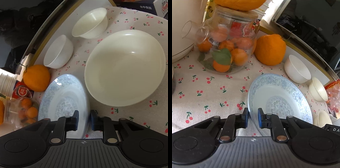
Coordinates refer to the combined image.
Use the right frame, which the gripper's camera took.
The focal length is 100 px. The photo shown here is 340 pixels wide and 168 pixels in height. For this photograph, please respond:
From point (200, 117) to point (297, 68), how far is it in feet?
1.133

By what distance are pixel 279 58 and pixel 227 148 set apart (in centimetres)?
26.1

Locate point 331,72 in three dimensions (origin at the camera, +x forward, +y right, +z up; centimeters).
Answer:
(43.1, 44.1, 7.0)

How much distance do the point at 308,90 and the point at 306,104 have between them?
0.159 metres

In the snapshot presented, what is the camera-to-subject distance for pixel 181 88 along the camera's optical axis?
0.429 feet

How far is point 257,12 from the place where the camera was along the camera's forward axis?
19.9 cm

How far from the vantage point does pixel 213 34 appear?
139mm

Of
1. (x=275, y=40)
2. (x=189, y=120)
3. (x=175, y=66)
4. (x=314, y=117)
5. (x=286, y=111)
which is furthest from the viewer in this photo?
(x=314, y=117)

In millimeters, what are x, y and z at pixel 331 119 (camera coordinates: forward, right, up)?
(561, 619, -278)

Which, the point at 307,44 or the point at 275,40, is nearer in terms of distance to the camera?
the point at 275,40

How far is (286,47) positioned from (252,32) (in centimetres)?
20.6

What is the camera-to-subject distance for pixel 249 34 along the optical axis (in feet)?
0.585

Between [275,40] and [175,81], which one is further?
[275,40]

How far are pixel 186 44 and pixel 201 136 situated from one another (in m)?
0.175

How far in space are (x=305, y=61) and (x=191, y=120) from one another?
0.433 m

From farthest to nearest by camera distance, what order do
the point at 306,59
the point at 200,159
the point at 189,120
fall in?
the point at 306,59 → the point at 189,120 → the point at 200,159

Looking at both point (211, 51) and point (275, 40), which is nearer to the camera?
point (211, 51)

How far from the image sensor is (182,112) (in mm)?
112

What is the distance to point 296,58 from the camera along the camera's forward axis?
0.337 metres

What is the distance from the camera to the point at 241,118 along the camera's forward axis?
0.102m

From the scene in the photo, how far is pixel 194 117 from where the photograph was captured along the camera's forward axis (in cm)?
11.9

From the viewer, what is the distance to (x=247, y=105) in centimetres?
17.7

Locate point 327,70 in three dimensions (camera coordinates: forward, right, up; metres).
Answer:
(0.431, 0.409, 0.079)
